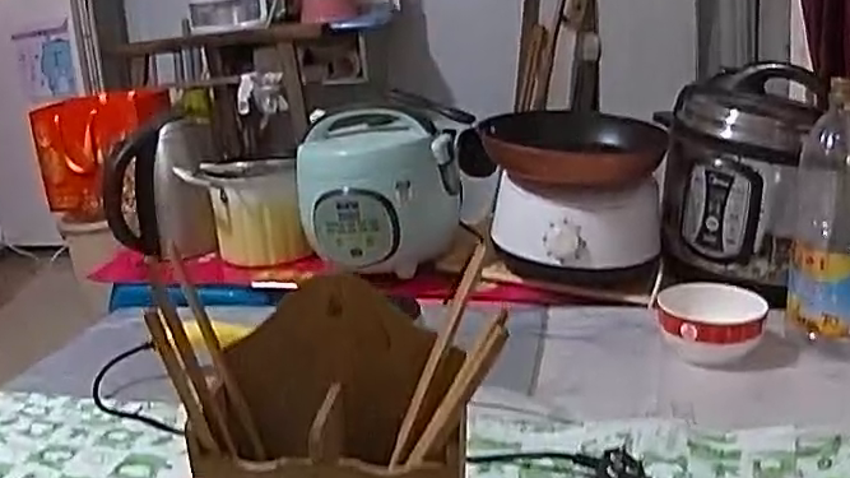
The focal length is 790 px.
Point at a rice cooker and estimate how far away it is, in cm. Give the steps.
Pixel: (376, 171)
Opposite edges: (297, 191), (459, 191)
Size in the image = 459 - 297 = 162 px
Physical size ≈ 21.2 cm
Depth = focal length * physical size / size in the image = 790 * 21.2 / 162 = 103.4 cm
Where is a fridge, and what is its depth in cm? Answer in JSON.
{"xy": [29, 43], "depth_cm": 235.2}
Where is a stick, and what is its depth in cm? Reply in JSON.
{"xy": [235, 395], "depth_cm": 44.9}
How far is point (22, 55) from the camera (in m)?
2.38
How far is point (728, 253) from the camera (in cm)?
87.1
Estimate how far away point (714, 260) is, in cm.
88.7
